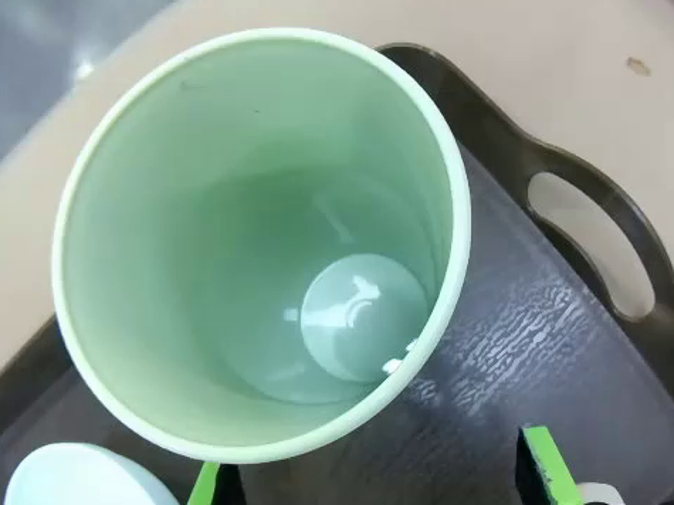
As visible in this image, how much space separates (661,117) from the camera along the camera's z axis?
0.255 metres

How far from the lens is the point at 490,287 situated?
0.240 metres

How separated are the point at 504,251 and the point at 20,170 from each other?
0.940ft

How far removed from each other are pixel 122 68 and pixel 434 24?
191 millimetres

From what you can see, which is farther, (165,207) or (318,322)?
(318,322)

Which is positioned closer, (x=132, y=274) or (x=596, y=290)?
(x=132, y=274)

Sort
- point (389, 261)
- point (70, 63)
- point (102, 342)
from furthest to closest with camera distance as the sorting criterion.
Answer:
point (70, 63) > point (389, 261) > point (102, 342)

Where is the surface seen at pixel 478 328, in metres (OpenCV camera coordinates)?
(0.067, 0.036, 0.236)

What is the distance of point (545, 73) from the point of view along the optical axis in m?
0.266

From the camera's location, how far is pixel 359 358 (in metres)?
0.221

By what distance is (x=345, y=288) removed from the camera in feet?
0.747

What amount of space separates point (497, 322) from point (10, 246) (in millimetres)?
277

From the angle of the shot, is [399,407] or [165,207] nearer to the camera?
[165,207]

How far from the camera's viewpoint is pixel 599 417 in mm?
219

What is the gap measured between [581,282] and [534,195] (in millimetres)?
51

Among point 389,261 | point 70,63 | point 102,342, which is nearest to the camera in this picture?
point 102,342

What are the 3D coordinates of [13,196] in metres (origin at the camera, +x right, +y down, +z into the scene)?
(-0.200, -0.036, 0.274)

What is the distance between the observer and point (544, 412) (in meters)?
0.225

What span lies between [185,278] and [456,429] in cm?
14.7

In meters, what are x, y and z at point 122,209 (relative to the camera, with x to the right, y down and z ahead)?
(-0.054, -0.011, 0.121)

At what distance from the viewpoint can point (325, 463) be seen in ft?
0.746

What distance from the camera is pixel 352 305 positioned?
22.6 centimetres
